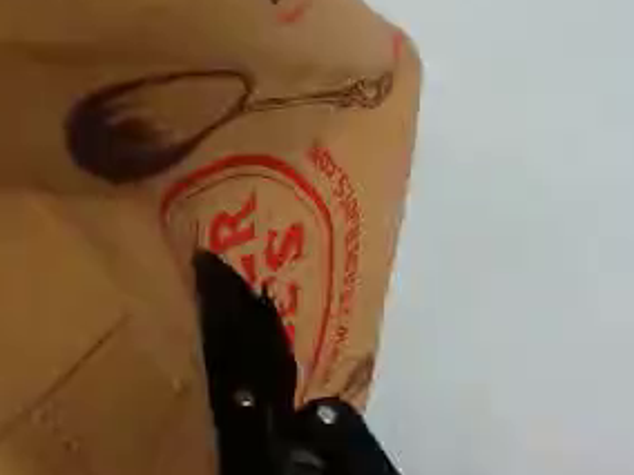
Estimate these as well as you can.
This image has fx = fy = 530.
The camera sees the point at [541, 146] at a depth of 74 centimetres.
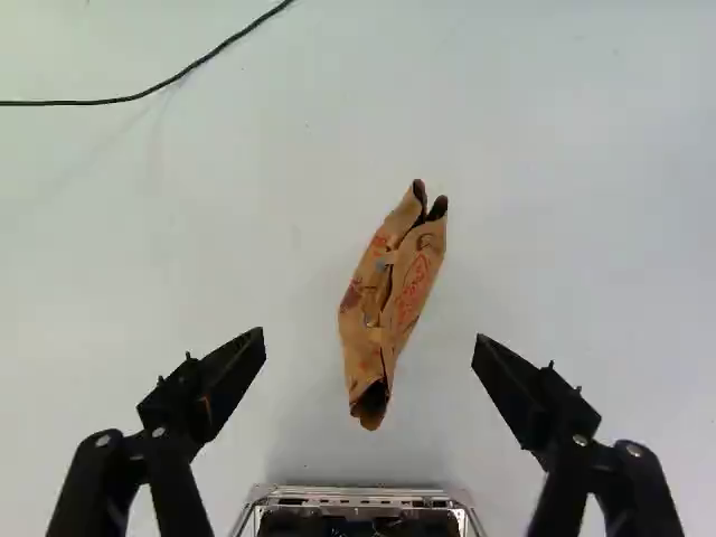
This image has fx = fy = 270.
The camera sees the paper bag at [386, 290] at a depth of 41 centimetres.
